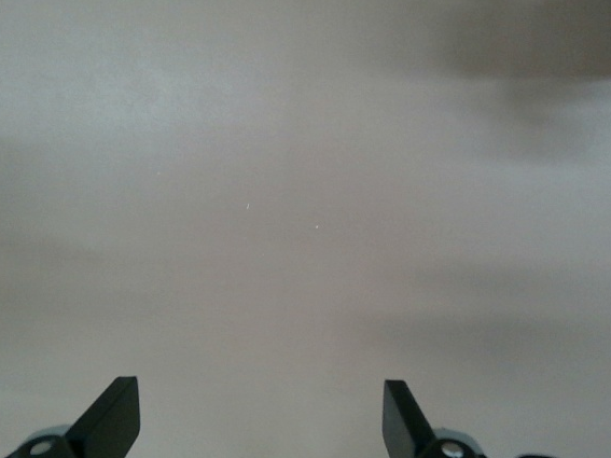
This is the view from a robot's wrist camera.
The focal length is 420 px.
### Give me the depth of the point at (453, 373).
60.0 centimetres

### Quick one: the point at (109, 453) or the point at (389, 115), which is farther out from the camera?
The point at (389, 115)

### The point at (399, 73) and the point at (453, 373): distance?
42.1 centimetres

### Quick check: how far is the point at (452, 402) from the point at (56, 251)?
61.9 centimetres

